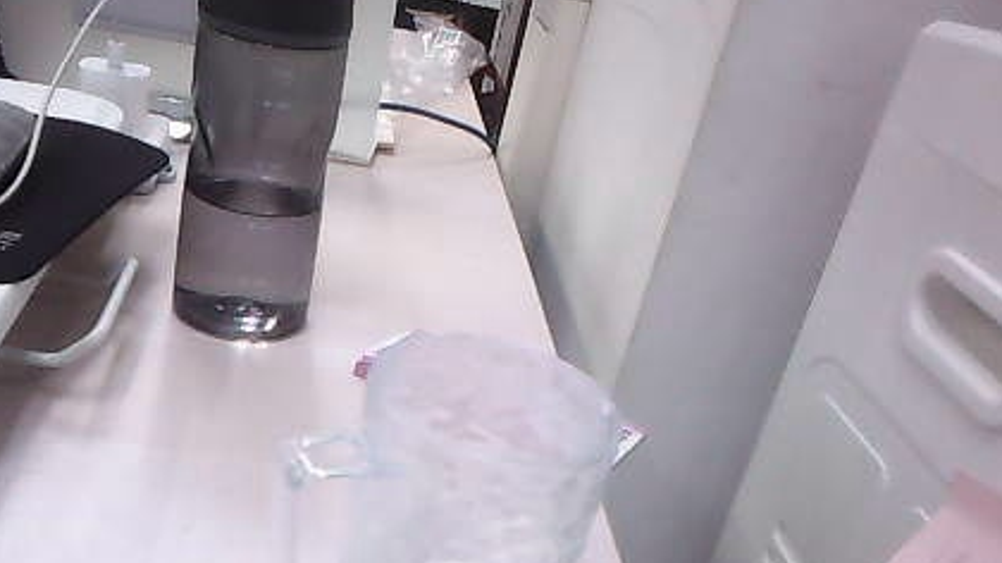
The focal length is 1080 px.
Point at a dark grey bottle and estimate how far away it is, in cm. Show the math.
Pixel: (258, 132)
Opposite edges: (195, 110), (333, 136)
Size in the image = sqrt((333 - 195)**2 + (136 - 110)**2) = 140 px
True size ~ 6.5 cm
Depth = focal length * true size / size in the image = 1080 * 6.5 / 140 = 50.1 cm
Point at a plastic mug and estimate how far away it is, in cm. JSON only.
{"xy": [461, 518], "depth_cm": 31.2}
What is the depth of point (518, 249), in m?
0.702
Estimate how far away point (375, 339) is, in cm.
55.8
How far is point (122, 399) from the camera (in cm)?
46.7
